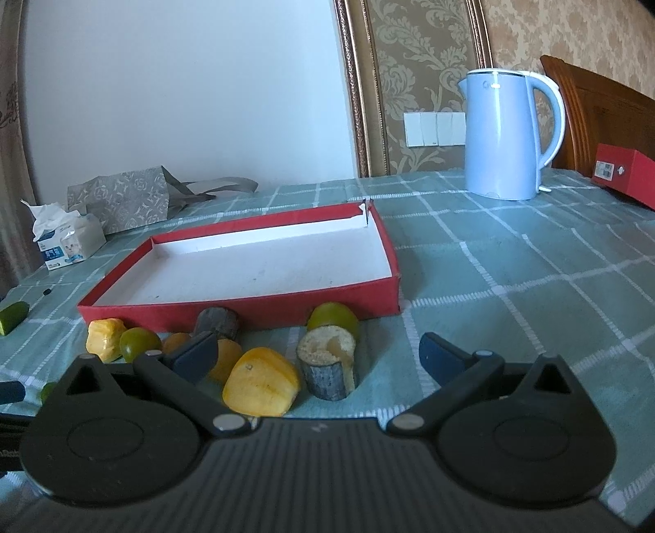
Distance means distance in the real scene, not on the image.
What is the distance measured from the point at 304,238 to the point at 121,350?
25.7 cm

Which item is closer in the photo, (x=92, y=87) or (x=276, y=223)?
(x=276, y=223)

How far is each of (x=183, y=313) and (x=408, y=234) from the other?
277 mm

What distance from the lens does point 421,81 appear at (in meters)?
0.648

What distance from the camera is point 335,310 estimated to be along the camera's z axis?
8.00 inches

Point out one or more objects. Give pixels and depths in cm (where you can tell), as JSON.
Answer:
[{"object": "red box", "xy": [626, 174]}, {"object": "blue kettle", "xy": [510, 133], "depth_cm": 41.5}, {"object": "grey-skinned cut chunk", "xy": [329, 367], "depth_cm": 15.8}]

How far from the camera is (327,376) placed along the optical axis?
161 millimetres

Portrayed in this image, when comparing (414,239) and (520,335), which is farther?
(414,239)

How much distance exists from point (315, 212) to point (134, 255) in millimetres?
255

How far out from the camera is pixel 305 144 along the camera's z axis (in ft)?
2.674

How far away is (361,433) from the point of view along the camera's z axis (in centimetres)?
5.3

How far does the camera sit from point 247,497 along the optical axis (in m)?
0.036

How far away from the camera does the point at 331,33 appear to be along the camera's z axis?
0.674m

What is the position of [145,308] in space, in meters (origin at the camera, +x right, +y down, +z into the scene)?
(-0.150, 0.042, 0.234)

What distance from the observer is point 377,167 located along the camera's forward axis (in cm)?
74.1

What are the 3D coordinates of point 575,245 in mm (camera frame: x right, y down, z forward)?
(322, -18, 281)

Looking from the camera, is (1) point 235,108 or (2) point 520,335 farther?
(1) point 235,108

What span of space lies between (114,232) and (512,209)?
76.8cm
